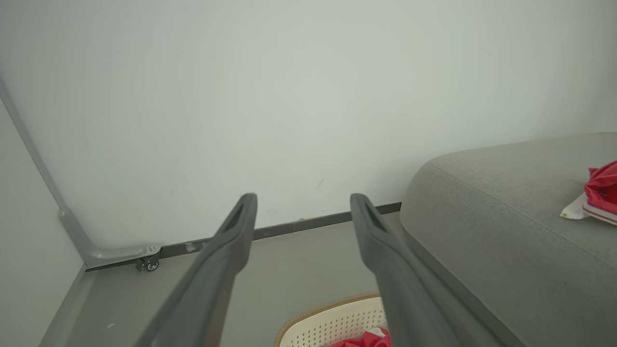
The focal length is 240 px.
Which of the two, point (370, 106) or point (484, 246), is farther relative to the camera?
point (370, 106)

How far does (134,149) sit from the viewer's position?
25.06 inches

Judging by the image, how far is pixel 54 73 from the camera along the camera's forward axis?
0.519 metres

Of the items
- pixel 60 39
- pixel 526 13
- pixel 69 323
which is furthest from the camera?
pixel 526 13

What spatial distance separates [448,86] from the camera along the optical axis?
80.6 centimetres

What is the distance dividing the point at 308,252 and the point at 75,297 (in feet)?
2.261

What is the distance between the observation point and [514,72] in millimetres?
847

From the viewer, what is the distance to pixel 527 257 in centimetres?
42.6

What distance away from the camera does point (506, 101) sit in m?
0.906

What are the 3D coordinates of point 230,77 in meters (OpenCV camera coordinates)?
(-0.207, -0.292, 0.628)

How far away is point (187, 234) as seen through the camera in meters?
0.798

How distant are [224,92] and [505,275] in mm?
798

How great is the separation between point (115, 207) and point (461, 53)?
121.3 cm

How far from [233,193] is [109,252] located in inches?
16.28

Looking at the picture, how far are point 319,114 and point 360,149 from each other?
0.206m

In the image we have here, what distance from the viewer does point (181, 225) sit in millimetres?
777

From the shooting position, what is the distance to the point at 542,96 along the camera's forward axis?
3.102ft

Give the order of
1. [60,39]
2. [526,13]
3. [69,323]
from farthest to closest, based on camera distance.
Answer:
[526,13], [69,323], [60,39]

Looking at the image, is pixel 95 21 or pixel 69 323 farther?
pixel 69 323

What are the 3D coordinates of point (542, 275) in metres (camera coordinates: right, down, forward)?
(0.433, 0.167, 0.402)

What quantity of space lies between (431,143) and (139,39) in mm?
989

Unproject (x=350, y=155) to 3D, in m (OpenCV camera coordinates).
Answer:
(0.156, -0.106, 0.841)
